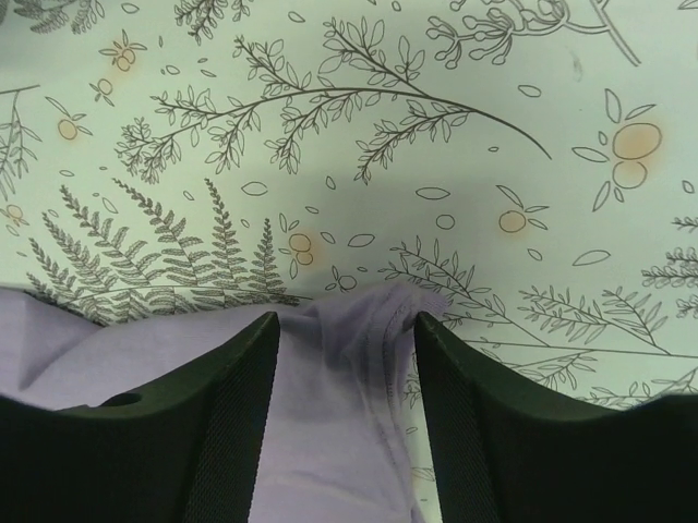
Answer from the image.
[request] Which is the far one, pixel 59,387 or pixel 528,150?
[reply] Pixel 59,387
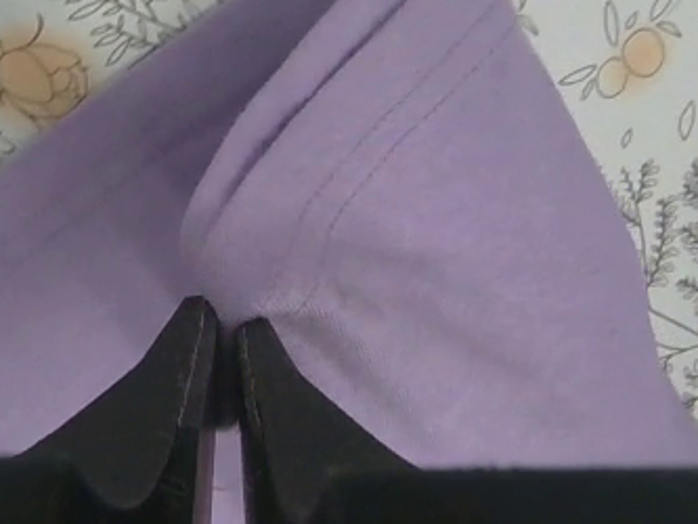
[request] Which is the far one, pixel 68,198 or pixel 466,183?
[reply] Pixel 466,183
